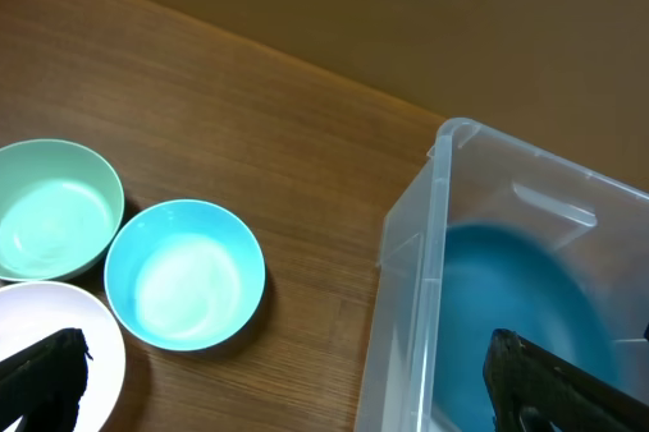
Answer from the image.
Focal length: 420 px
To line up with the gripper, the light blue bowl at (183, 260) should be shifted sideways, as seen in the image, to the right.
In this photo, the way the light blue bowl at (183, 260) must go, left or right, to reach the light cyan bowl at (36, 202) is left.
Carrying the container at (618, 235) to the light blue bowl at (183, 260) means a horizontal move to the left in the frame.
